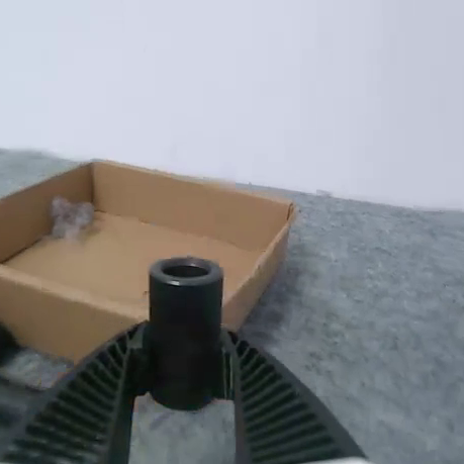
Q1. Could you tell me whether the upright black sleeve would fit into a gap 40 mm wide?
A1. Yes

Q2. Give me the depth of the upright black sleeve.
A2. The camera's distance to the upright black sleeve comes out to 111 mm.

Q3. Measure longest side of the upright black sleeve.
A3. The span of the upright black sleeve along its longest direction is 39 mm.

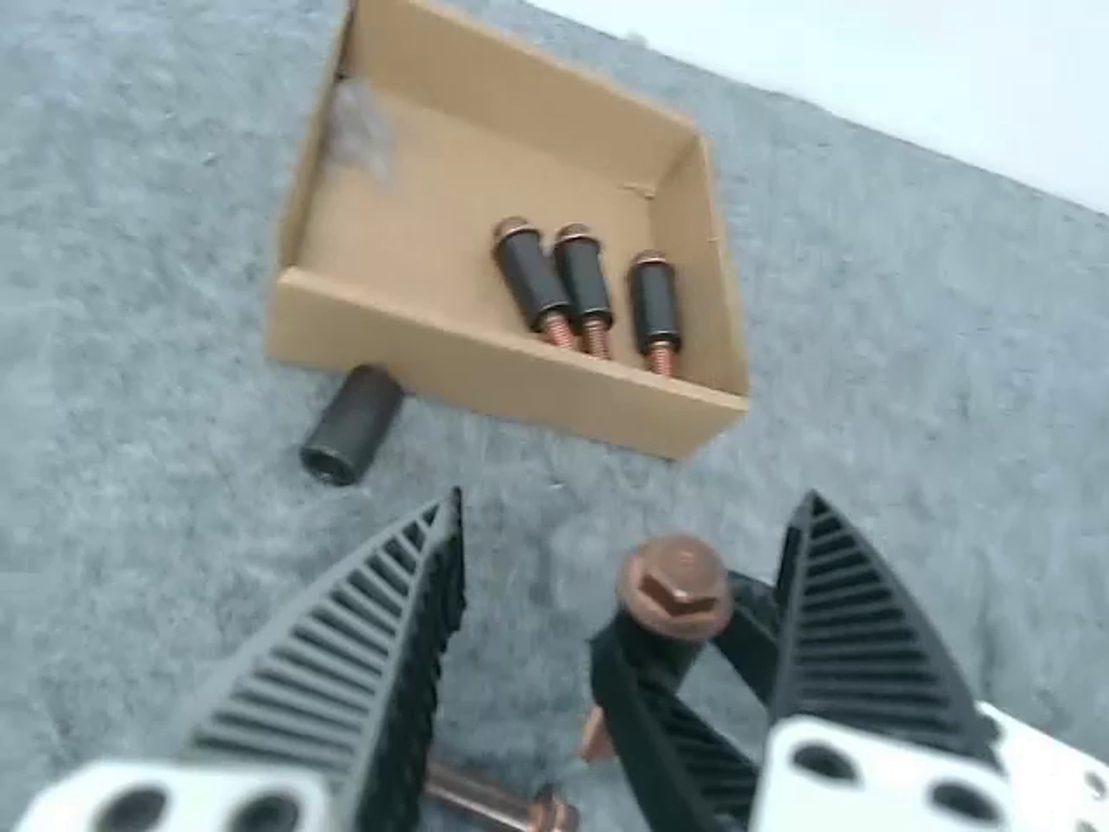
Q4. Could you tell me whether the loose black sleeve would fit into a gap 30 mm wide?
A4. Yes

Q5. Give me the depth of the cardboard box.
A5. The camera's distance to the cardboard box comes out to 245 mm.

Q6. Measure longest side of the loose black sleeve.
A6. The span of the loose black sleeve along its longest direction is 39 mm.

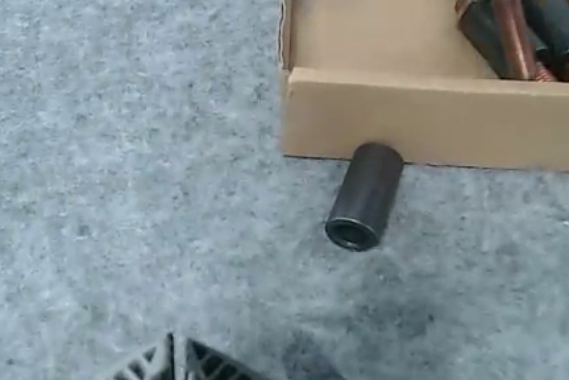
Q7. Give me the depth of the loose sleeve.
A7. The camera's distance to the loose sleeve comes out to 190 mm.

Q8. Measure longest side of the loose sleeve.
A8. The span of the loose sleeve along its longest direction is 38 mm.

